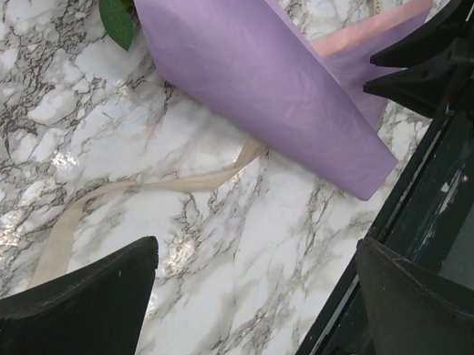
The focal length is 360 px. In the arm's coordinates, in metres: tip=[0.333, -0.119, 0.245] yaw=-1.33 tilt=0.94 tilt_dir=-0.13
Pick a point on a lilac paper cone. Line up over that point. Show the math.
Lilac paper cone: at (220, 44)
Where the gripper would land: (160, 216)
Offset right in the image ≈ 0.031 m
Offset up in the image ≈ 0.141 m
Image right, in the arm's axes = (cos(yaw), sin(yaw)) = (cos(-1.33), sin(-1.33)) = (0.238, -0.971)
Image up, in the arm's axes = (-sin(yaw), cos(yaw)) = (0.971, 0.238)
Move = offset right · image right + offset up · image up = 0.031 · (0.238, -0.971) + 0.141 · (0.971, 0.238) = (0.144, 0.003) m
Goal = tip + move = (0.333, -0.119) + (0.144, 0.003) = (0.477, -0.116) m
Length of the move = √(0.144² + 0.003²) = 0.144 m
Lined up to begin with (within 0.02 m)? 0.144 ≥ 0.02, so no
